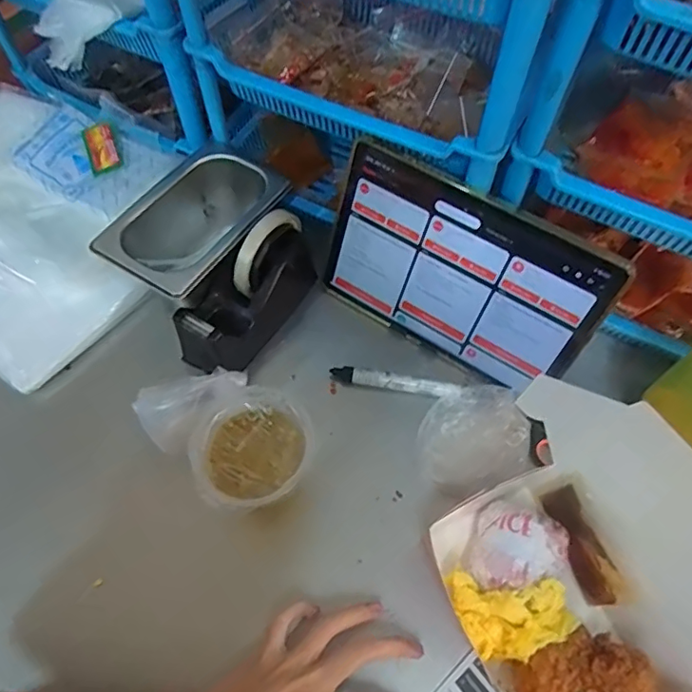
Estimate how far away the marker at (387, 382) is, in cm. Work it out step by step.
Edge pixels: (329, 373), (460, 391)
True size parallel to the image plane ≈ 12.7 cm
Size in the image = √((460 - 329)² + (391 - 373)²) = 132 px
Focal length ≈ 540 px
Depth = focal length · true size / size in the image = 540 · 12.7 / 132 = 52.0 cm
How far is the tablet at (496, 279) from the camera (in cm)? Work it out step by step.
Edge pixels: (338, 209), (591, 337)
True size parallel to the image plane ≈ 26.1 cm
Size in the image = √((591 - 338)² + (337 - 209)²) = 284 px
Depth = focal length · true size / size in the image = 540 · 26.1 / 284 = 49.6 cm
